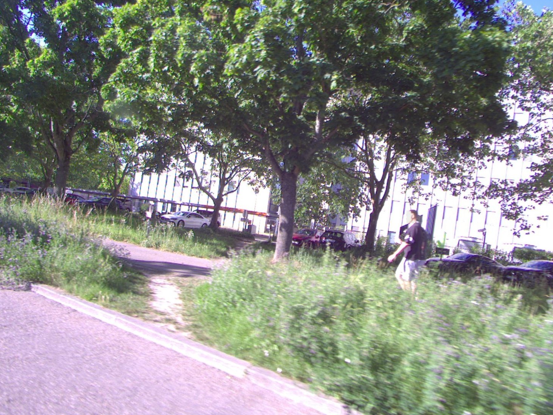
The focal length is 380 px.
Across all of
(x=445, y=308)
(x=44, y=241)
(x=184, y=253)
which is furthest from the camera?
(x=184, y=253)

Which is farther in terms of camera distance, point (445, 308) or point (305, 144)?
point (305, 144)

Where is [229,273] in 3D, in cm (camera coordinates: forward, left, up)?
(590, 74, -101)

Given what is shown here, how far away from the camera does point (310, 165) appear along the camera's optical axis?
1220 cm

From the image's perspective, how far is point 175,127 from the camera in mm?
10905

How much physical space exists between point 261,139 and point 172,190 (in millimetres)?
59255

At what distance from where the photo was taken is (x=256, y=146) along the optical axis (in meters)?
12.6

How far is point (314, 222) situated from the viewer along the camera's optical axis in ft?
117

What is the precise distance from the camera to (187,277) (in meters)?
7.72

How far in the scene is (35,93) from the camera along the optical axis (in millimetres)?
12839

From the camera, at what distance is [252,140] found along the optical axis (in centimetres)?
1204

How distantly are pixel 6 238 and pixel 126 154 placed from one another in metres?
29.8

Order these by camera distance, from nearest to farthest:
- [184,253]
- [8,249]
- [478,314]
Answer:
1. [478,314]
2. [8,249]
3. [184,253]

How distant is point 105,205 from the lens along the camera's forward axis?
31790 mm

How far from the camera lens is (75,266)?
18.5 ft

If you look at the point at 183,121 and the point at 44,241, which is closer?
the point at 44,241

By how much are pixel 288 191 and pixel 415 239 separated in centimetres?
536

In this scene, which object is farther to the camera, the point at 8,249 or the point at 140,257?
the point at 140,257

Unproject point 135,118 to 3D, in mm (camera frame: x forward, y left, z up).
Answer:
(10072, 3680, 2239)

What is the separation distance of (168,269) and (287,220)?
4.46 metres

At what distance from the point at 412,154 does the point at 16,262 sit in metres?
12.1

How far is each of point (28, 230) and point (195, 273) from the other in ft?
10.6

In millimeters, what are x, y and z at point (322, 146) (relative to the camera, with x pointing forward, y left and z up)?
(11150, -1357, 1732)
